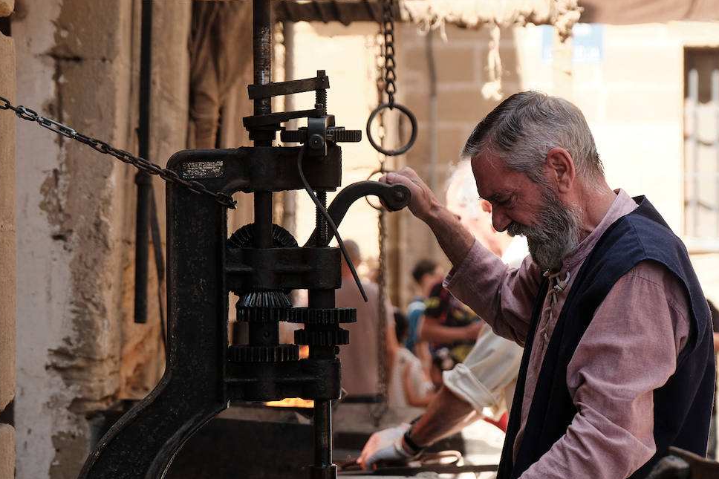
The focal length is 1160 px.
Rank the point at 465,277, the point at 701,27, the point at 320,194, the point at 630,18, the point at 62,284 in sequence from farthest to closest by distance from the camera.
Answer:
1. the point at 701,27
2. the point at 630,18
3. the point at 62,284
4. the point at 465,277
5. the point at 320,194

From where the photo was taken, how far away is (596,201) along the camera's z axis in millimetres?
2425

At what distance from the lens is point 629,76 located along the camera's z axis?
11027 mm

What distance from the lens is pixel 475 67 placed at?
1164cm

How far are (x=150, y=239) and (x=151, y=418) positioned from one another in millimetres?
2317

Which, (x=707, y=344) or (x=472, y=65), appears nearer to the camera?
(x=707, y=344)

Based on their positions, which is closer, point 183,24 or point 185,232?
point 185,232

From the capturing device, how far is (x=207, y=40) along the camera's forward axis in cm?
564

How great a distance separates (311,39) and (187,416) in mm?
4911

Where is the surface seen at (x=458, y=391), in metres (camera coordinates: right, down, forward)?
(0.31, 0.47, 3.58)

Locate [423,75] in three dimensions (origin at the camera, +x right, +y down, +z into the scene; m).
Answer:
(0.64, -1.64, 11.61)

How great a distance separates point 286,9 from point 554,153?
3.48 m

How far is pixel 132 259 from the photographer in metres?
4.37

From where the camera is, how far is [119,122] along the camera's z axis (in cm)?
408

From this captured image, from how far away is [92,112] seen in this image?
399 centimetres

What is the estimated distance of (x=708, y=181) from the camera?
11160 mm

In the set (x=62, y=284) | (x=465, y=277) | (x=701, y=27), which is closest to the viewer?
(x=465, y=277)

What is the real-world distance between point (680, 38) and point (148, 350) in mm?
7560

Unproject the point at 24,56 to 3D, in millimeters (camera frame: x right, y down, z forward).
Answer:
(-1132, -619, 3977)

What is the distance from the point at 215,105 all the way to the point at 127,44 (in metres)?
1.59

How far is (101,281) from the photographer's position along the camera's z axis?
3.96 metres

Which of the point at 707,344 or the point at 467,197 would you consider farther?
the point at 467,197

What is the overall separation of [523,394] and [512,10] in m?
2.82
